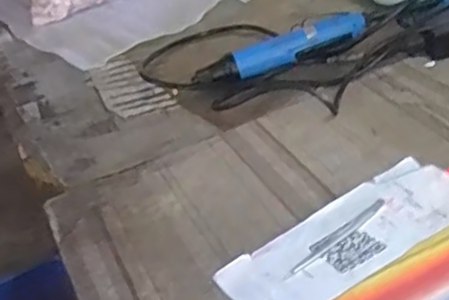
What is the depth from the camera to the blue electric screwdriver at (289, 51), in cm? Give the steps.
Opposite edges: (192, 82), (364, 18)
Real span across the view ≈ 21.2 cm
Span in the image = sqrt((364 - 192)^2 + (82 - 18)^2) = 184 px
Focal length ≈ 640 px
Depth = focal length * real span / span in the image = 640 * 21.2 / 184 = 73.7 cm
